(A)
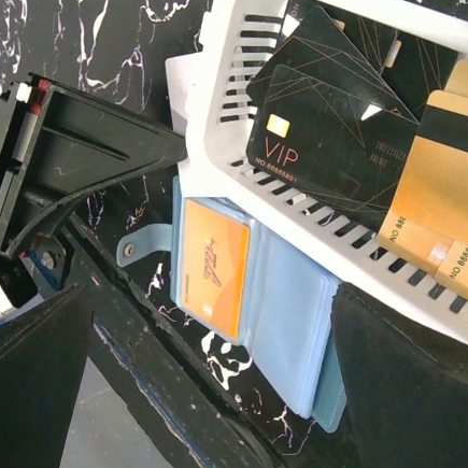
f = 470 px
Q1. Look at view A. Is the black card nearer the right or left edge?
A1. right

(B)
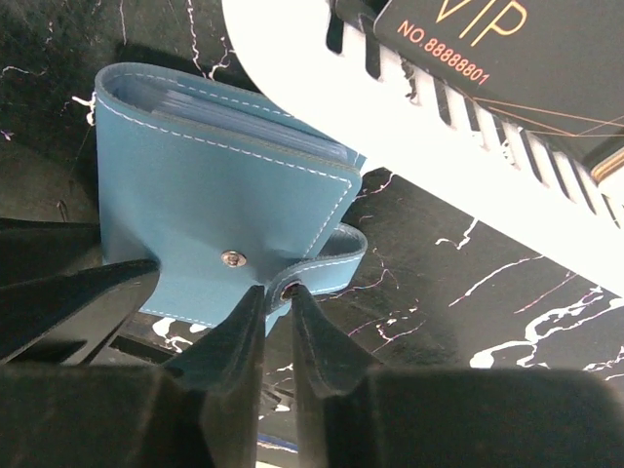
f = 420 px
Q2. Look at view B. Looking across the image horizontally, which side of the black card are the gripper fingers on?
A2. left

